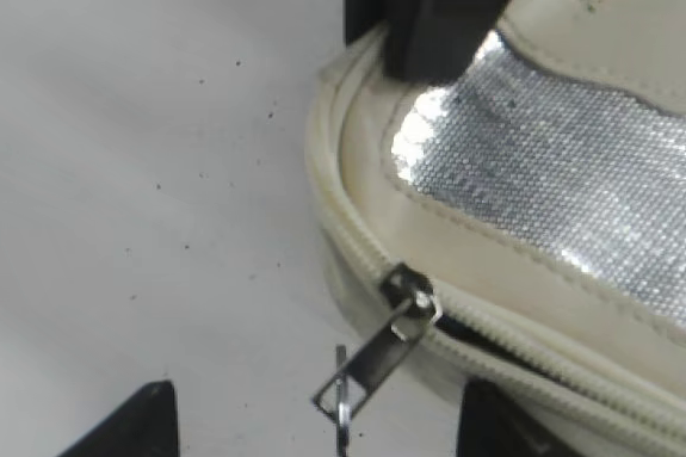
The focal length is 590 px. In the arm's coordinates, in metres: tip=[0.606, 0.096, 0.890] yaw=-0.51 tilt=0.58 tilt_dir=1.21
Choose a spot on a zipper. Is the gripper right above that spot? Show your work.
Zipper: pixel (412, 292)
Spot straight below the gripper: (339, 407)
Gap right in the picture ≈ 0.019 m
Gap up in the picture ≈ 0.024 m
Picture right, in the arm's axes = (cos(yaw), sin(yaw)) = (cos(-0.51), sin(-0.51)) = (0.873, -0.488)
Picture up, in the arm's axes = (-sin(yaw), cos(yaw)) = (0.488, 0.873)
Move = gap right * picture right + gap up * picture up = 0.019 * (0.873, -0.488) + 0.024 * (0.488, 0.873) = (0.028, 0.012) m
Target = tip + move = (0.606, 0.096) + (0.028, 0.012) = (0.634, 0.108) m
Distance to move = sqrt(0.028^2 + 0.012^2) = 0.030 m
Lined up (within 0.02 m)? 0.030 >= 0.02, so no
